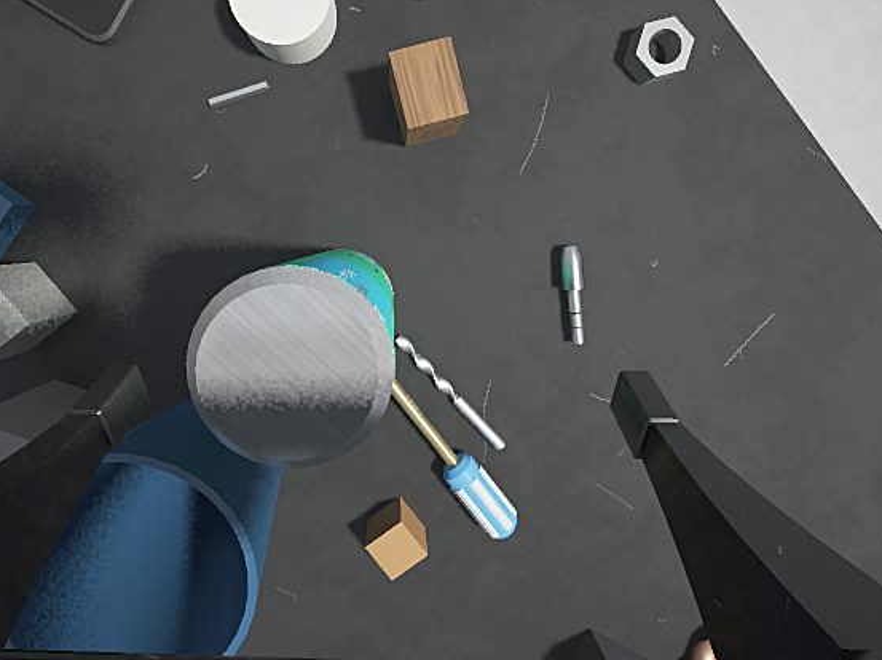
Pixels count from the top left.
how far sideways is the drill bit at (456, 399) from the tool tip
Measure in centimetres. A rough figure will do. Right: 3 centimetres
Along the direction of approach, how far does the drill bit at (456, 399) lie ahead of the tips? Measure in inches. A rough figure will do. ~4 inches
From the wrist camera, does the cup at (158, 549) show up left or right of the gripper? Left
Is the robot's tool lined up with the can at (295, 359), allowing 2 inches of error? Yes
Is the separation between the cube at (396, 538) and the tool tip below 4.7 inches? No
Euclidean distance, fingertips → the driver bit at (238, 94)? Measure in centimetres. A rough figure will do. ~19 centimetres
